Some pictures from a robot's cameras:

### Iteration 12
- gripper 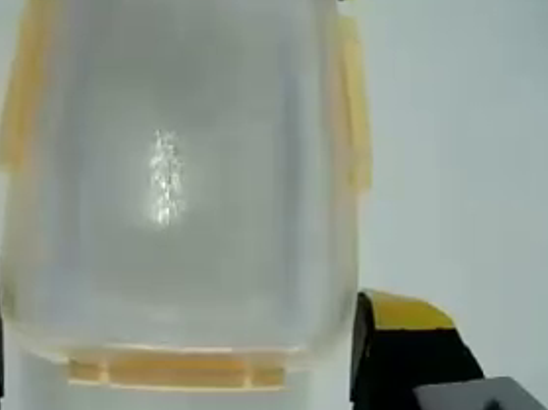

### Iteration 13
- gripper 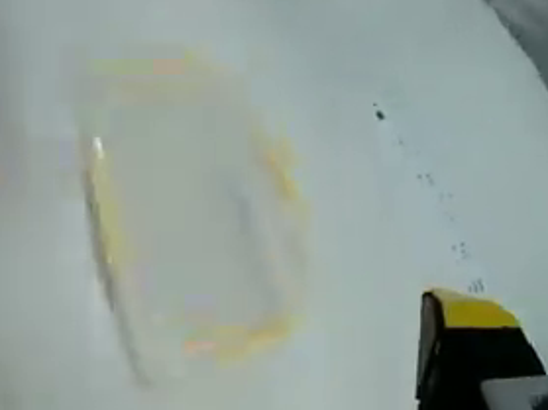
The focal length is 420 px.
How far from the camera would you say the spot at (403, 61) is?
518 millimetres

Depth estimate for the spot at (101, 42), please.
323 millimetres

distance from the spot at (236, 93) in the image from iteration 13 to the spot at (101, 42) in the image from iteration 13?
132 millimetres

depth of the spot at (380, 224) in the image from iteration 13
376 millimetres

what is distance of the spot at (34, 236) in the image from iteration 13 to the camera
241 millimetres

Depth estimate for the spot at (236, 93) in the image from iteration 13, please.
366 millimetres

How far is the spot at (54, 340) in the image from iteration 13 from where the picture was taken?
223 millimetres

